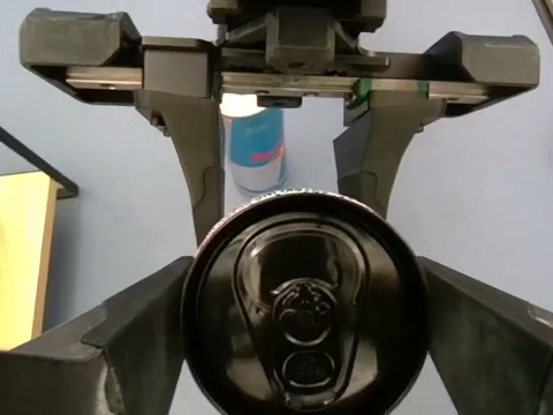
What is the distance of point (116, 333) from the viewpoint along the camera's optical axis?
0.063 m

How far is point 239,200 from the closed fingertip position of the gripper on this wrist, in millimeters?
262

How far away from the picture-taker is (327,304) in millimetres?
86

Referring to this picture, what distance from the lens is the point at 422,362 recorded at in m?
0.092

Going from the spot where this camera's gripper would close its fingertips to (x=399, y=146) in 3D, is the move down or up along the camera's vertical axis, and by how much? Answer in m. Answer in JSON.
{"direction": "up", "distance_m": 0.044}

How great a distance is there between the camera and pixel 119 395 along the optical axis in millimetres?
62

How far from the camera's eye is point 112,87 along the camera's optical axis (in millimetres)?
132

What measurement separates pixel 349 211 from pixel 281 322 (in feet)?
0.100

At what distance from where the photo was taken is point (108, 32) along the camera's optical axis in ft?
0.390

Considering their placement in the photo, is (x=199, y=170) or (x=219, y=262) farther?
(x=199, y=170)

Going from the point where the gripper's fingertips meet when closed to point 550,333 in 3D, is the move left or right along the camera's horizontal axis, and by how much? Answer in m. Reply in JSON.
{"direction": "right", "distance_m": 0.038}

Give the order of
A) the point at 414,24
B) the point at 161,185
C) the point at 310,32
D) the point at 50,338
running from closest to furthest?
the point at 50,338 → the point at 310,32 → the point at 161,185 → the point at 414,24

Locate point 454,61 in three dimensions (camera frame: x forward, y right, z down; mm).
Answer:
(138, 65, -54)

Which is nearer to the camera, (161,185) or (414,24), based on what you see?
(161,185)

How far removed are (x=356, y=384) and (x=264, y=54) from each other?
113 millimetres

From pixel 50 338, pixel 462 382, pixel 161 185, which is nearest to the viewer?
pixel 50 338

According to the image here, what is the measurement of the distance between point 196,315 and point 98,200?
1.080 feet

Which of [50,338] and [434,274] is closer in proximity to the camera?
[50,338]

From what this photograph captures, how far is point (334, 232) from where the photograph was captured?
8.9 centimetres

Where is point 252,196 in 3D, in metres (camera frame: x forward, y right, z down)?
(0.365, -0.023, -0.011)

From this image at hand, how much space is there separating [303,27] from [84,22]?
0.071m

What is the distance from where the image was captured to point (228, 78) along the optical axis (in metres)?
0.140

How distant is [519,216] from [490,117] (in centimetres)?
11.0

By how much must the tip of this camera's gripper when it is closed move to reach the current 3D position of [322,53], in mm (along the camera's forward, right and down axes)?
(22, 8, -74)

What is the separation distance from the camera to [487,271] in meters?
0.330

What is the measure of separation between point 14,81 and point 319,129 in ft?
1.196

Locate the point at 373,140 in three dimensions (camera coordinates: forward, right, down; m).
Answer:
(0.144, 0.037, -0.026)
